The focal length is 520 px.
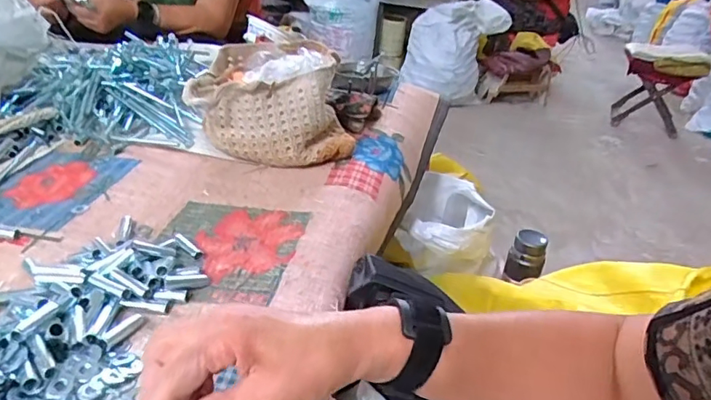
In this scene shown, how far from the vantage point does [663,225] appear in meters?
1.71

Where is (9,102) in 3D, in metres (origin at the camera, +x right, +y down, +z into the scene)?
(-0.514, -0.146, 0.773)

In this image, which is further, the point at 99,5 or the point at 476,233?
the point at 99,5

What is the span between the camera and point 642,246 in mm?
1598

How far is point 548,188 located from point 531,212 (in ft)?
0.67

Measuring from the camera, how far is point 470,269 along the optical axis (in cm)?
98.5

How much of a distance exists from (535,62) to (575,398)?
2.48m

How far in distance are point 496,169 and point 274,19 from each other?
3.800 feet

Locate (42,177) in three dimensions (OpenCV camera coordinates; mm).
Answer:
(-392, -28, 651)

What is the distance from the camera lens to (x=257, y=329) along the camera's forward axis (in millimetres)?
290

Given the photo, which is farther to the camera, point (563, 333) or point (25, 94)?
point (25, 94)

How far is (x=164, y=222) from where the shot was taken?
590 millimetres

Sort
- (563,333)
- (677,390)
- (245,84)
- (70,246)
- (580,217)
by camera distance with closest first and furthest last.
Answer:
(677,390)
(563,333)
(70,246)
(245,84)
(580,217)

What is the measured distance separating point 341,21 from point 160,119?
1.69 meters

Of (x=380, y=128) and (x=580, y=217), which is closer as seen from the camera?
(x=380, y=128)

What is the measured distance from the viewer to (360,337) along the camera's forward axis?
0.31 metres

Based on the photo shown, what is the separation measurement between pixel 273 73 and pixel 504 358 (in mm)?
473

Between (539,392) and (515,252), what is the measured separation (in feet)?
2.74

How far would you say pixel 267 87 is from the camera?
64.5cm

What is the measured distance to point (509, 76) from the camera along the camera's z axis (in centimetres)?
254.1

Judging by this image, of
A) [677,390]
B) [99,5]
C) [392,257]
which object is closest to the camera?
[677,390]

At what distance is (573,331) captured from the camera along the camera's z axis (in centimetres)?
36.0

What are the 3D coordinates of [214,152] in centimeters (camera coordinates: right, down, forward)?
(-19.8, -6.7, 73.2)
